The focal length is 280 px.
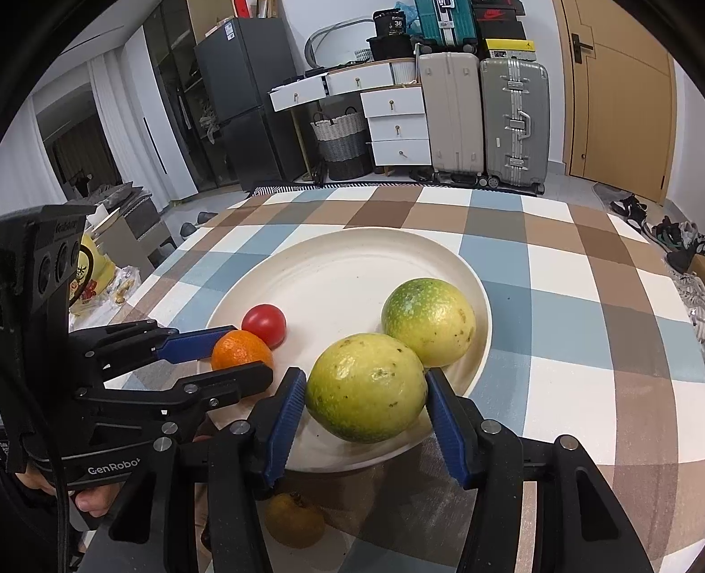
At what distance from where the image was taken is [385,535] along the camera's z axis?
0.099 m

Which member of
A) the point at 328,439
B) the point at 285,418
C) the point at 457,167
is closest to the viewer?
the point at 285,418

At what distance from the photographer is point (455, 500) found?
105 mm

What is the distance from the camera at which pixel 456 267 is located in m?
0.201

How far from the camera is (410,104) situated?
133.0cm

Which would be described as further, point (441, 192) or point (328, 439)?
point (441, 192)

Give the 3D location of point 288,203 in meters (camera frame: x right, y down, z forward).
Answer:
(-0.107, -0.139, 0.440)

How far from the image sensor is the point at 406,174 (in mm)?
1755

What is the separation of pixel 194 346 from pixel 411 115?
5.514ft

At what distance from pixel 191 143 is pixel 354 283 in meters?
3.225

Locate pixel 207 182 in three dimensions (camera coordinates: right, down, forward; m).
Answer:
(-1.693, -1.233, 2.745)

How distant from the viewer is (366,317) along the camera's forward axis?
0.211m

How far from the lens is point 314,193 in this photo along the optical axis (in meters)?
0.454

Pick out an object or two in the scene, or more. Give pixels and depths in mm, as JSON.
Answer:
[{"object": "orange", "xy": [240, 351], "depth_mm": 150}, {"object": "yellow-green fruit", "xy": [365, 387], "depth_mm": 96}, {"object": "tomato", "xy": [264, 324], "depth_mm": 183}, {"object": "greener fruit", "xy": [428, 321], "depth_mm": 135}, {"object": "plate", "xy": [343, 275], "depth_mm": 250}]

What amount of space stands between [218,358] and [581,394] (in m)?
0.232

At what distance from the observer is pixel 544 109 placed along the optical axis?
37.77 inches

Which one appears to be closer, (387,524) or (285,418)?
(285,418)

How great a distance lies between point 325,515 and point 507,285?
0.715 ft
